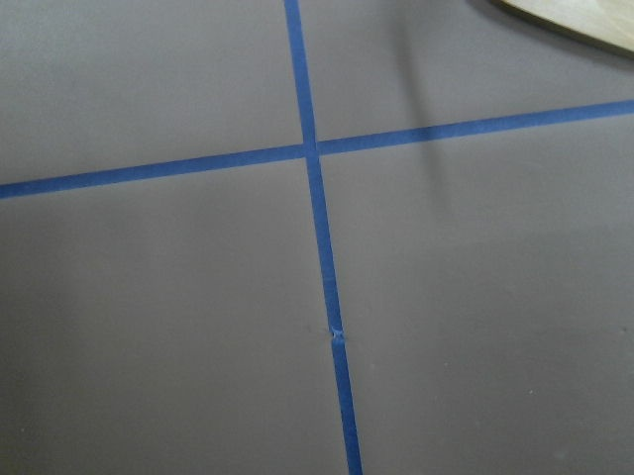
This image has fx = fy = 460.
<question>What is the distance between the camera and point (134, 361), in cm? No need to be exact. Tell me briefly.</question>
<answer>Measured from the camera, point (134, 361) is 33 cm away.</answer>
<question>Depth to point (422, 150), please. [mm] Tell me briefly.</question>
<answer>From the viewpoint of this photo, point (422, 150) is 322 mm away.</answer>
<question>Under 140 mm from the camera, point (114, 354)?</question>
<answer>no</answer>
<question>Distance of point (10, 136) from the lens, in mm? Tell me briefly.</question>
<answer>Point (10, 136) sits 320 mm from the camera.</answer>
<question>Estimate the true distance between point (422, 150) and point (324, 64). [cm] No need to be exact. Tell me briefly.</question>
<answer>Taking depth into account, point (422, 150) and point (324, 64) are 9 cm apart.</answer>
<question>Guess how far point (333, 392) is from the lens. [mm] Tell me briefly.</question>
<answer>Relative to the camera, point (333, 392) sits at a depth of 328 mm.</answer>
